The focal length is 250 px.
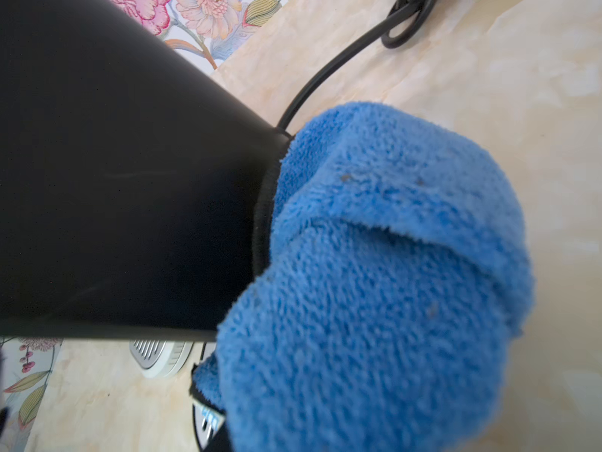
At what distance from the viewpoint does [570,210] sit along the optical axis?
0.348 ft

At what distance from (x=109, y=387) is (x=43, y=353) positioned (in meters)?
0.410

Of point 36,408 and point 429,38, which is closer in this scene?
point 429,38

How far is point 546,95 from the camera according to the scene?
122 mm

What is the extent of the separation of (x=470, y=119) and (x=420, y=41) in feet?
0.261

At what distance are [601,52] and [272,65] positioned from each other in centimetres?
30.4

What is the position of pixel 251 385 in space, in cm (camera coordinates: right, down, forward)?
(-0.9, 2.6, 4.7)

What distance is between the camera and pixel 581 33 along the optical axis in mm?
119

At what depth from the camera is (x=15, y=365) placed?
582mm

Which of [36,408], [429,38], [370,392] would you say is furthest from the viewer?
[36,408]

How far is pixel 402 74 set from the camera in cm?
18.3

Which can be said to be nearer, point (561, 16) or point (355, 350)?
point (355, 350)

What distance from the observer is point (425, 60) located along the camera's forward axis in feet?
0.571

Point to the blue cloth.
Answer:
[382, 273]

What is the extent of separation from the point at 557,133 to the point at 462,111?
48mm

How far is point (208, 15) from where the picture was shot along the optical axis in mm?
412

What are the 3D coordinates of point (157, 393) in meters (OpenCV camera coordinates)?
(-0.152, 0.166, 0.284)

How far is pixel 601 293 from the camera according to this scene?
95mm
